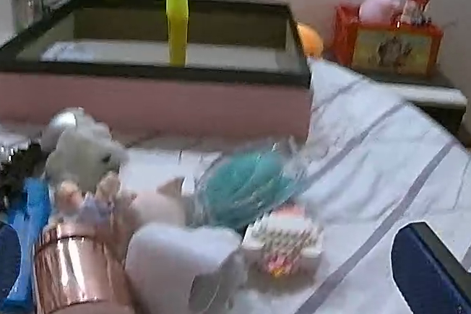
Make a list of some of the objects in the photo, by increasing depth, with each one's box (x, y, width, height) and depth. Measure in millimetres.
1. teal plastic-wrapped item: [1, 178, 50, 135], 243 mm
2. teal plastic-wrapped item: [196, 141, 108, 91], 252 mm
3. gray plush toy: [45, 111, 83, 82], 270 mm

